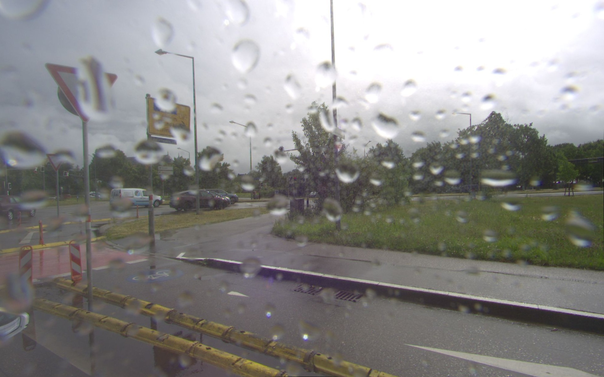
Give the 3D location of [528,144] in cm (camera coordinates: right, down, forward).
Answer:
(2506, -530, 3428)

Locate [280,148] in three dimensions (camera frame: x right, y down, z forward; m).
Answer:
(-2.46, -4.89, 34.46)

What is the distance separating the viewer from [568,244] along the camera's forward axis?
21.3 ft

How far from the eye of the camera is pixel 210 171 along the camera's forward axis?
60.2 meters

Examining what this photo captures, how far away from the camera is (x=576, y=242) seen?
21.4ft

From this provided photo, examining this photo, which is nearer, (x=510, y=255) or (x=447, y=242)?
(x=510, y=255)

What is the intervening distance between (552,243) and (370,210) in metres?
10.1

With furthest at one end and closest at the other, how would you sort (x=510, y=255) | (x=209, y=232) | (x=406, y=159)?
(x=406, y=159)
(x=209, y=232)
(x=510, y=255)

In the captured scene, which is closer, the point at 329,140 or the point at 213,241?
the point at 213,241

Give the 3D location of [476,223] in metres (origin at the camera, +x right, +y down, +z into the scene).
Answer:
(5.81, 0.93, 10.30)

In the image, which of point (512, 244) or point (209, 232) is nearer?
point (512, 244)

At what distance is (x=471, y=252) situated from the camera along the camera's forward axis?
20.4 feet

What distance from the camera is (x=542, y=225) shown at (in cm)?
925

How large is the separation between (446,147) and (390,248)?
6826 centimetres

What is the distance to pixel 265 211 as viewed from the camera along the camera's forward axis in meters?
22.6

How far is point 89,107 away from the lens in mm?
4436

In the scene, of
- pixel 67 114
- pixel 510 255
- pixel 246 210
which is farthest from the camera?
pixel 246 210

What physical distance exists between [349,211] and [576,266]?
10.0m

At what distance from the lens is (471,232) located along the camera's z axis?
8285 mm

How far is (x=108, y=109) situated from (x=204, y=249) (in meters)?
4.45

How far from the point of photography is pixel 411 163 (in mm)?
73044

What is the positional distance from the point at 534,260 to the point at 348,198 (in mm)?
9747

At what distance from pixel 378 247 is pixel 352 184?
894 centimetres
